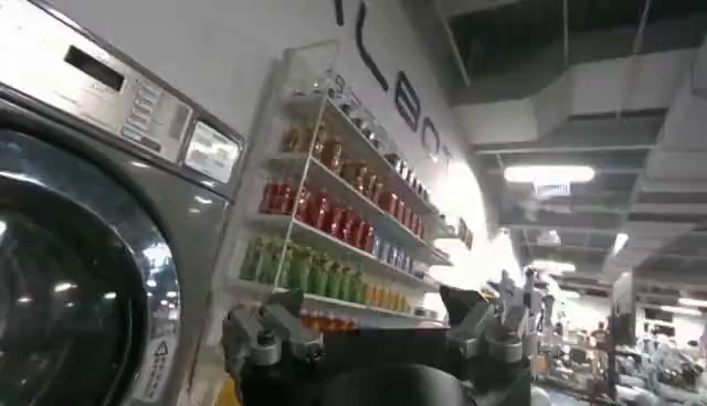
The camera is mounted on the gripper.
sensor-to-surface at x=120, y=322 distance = 0.58 m
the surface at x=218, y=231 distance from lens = 0.70 m
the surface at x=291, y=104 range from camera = 1.96 m
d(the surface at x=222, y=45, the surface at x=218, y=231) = 1.44 m
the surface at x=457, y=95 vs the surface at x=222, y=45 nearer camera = The surface at x=222, y=45
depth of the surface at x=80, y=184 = 0.50 m
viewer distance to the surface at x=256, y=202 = 1.91 m
